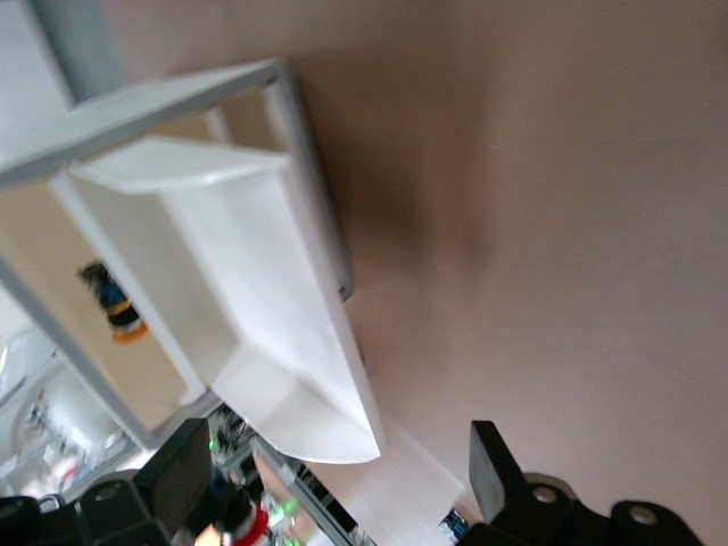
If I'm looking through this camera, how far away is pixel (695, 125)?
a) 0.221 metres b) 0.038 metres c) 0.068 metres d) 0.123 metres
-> a)
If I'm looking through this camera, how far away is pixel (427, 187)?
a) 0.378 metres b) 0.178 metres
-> a)
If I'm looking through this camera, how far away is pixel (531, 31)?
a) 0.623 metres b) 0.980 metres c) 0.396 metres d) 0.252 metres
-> d)
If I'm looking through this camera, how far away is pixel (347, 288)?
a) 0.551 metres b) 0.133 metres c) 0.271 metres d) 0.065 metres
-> a)
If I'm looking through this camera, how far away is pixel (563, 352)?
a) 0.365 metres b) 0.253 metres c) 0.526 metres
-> a)
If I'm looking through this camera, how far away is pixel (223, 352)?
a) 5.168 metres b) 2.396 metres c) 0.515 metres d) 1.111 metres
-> c)
